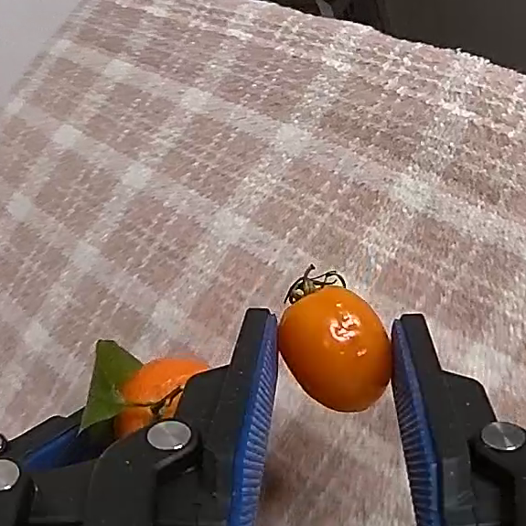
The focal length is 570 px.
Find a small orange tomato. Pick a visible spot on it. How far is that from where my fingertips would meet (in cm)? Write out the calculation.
Where the fingertips would meet: at (332, 341), depth ≈ 12.9 cm
Small orange tomato: at (331, 333), depth ≈ 13.0 cm
Forward = object depth − fingertip depth = 13.0 − 12.9 = 0.1 cm
Right of the fingertips ≈ 0.0 cm
Down from the fingertips ≈ -0.2 cm
Total distance = √(forward² + right² + down²) = √(0.1² + 0.0² + (-0.2)²) = 0.2 cm
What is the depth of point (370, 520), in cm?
14.2
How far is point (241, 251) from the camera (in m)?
0.190
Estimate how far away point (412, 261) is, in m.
0.174
